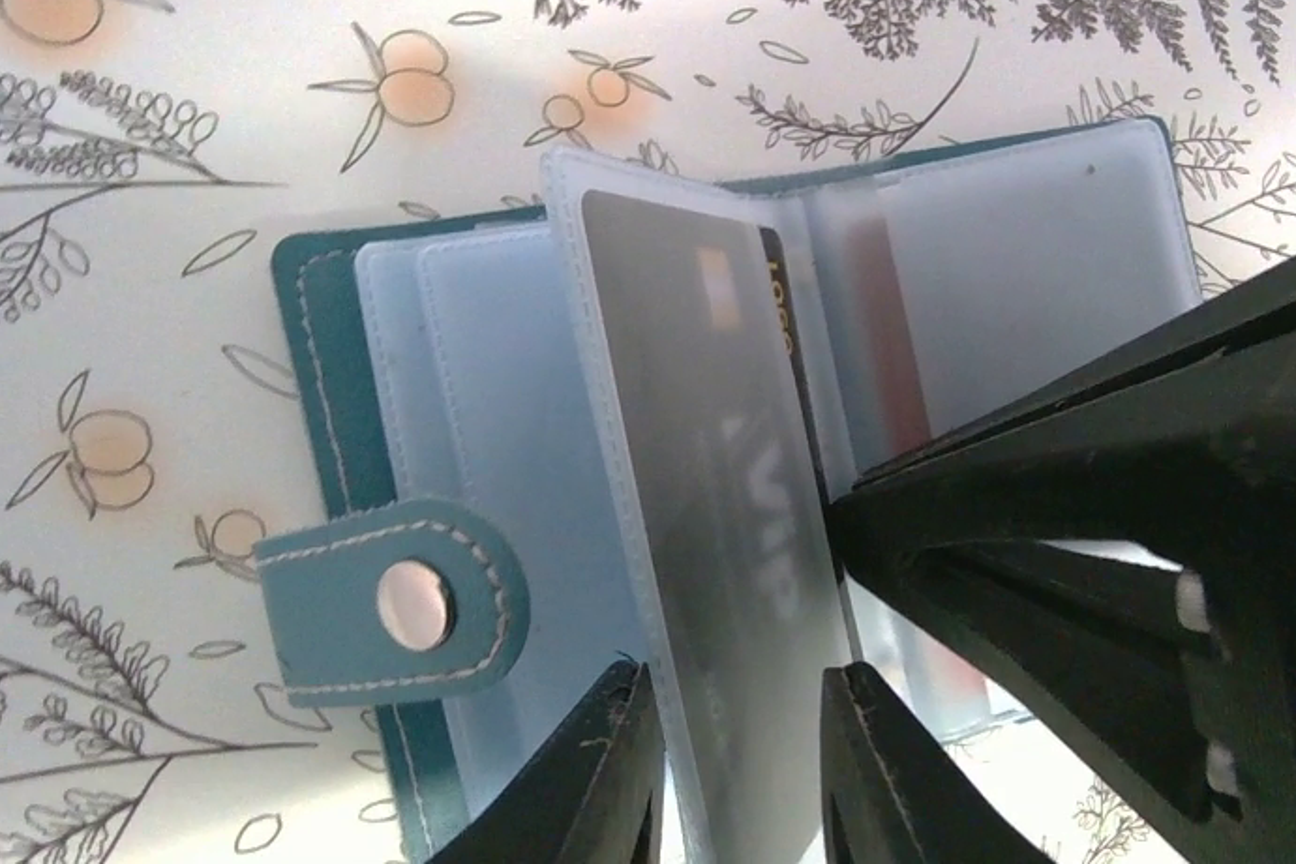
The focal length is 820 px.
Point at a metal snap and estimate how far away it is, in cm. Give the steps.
Position in the image: (409, 593)
Edge pixels: (403, 560), (425, 649)
Apparent size = sqrt((425 - 403)**2 + (649 - 560)**2) = 92 px
True size ~ 1.0 cm
Distance from the camera = focal length * true size / apparent size = 820 * 1.0 / 92 = 8.9 cm
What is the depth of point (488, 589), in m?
0.08
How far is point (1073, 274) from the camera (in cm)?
13.8
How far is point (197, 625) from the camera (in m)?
0.11
